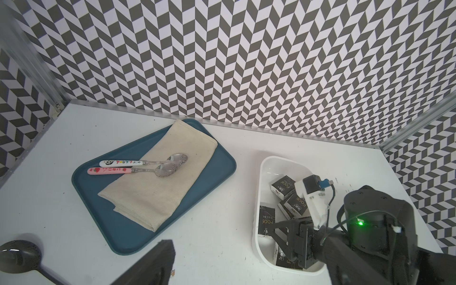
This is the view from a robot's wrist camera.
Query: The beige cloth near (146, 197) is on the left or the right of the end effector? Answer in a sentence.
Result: The beige cloth near (146, 197) is positioned to the gripper's left.
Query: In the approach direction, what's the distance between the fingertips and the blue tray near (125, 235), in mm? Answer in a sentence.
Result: Along the gripper's pointing direction, the blue tray near (125, 235) lies ahead of the fingertips by 147 millimeters.
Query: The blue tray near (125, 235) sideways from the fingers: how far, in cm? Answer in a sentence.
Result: The arm's lateral step to align the jaws with the blue tray near (125, 235) is 22.1 centimeters left.
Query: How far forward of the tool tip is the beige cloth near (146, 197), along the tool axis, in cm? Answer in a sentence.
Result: Along the tool axis, the beige cloth near (146, 197) sits beyond the tool tip by 20.7 centimeters.
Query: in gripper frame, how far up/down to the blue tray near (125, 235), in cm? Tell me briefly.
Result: You'd move 20.3 centimeters down.
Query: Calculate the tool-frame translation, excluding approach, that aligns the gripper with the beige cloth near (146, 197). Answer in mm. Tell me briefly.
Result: It's 200 millimeters left and 165 millimeters down.
